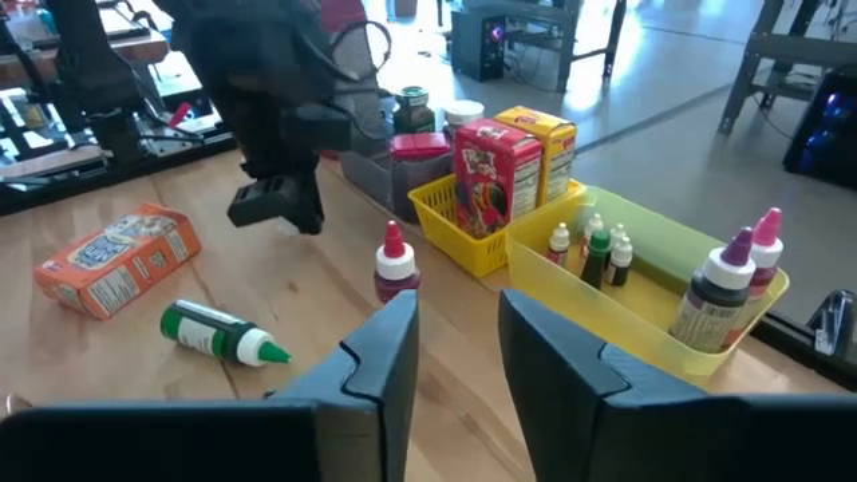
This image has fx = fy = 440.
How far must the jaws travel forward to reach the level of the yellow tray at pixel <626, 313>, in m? 0.162 metres
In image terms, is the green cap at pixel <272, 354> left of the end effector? yes
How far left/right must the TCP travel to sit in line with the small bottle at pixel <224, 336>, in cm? left 16.7 centimetres
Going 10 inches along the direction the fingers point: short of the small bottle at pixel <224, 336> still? no
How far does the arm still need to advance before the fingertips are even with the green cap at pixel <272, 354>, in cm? 18.6 centimetres
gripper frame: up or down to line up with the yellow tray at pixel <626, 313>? down
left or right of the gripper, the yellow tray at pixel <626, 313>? right
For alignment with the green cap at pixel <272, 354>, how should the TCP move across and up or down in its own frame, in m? left 0.129 metres, down 0.145 metres
